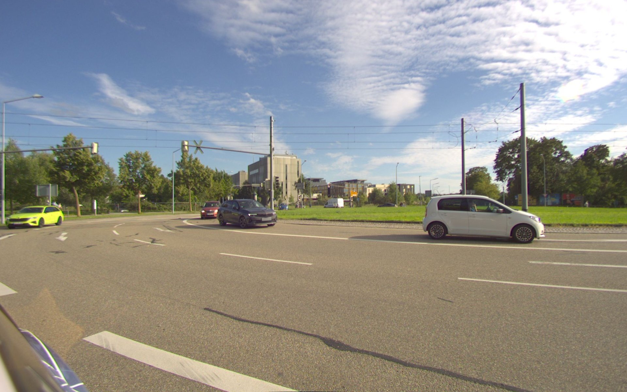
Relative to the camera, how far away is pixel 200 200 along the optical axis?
73.2 metres

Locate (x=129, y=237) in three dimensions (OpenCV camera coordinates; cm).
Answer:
(-764, 177, 1390)

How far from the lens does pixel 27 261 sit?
8.42 meters

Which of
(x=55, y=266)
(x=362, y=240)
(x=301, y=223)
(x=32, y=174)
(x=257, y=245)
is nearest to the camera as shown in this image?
(x=55, y=266)

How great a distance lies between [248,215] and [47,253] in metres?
8.16

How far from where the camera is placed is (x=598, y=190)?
68404 mm

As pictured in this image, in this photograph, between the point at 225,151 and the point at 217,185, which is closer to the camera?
the point at 225,151

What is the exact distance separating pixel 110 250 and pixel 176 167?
4947cm

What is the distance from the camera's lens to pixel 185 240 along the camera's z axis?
39.6ft

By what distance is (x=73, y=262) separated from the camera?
26.5 ft

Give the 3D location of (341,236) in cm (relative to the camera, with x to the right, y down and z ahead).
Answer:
(124, 152, 1225)

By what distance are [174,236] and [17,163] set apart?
3599 centimetres

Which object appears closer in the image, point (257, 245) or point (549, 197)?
point (257, 245)

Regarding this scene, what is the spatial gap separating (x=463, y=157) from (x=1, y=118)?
129 ft

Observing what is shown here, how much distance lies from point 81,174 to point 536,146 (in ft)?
284

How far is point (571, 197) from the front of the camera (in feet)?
240

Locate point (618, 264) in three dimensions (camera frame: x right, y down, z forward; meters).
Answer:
(6.22, 1.36, 6.55)

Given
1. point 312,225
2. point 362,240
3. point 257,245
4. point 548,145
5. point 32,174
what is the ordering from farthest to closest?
point 548,145 > point 32,174 > point 312,225 > point 362,240 > point 257,245

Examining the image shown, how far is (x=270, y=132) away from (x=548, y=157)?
7390cm

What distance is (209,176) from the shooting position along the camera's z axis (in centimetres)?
5688

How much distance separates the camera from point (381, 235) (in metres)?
12.5

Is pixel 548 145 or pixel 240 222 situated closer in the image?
pixel 240 222

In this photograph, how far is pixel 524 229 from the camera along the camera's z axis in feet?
31.8
